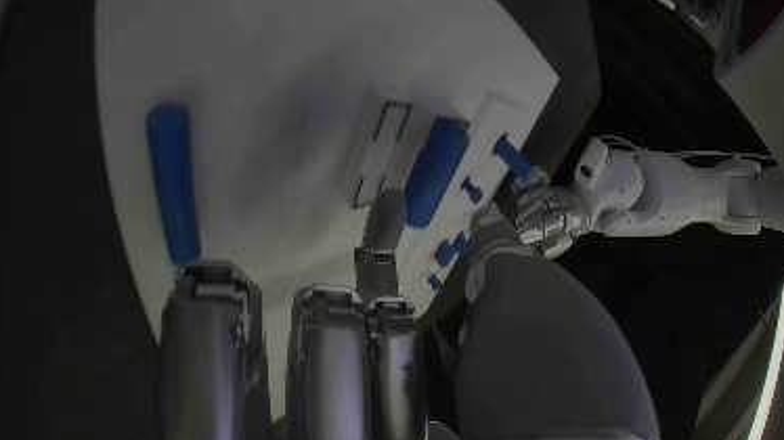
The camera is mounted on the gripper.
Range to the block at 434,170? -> 0.164 metres
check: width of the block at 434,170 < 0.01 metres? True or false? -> false
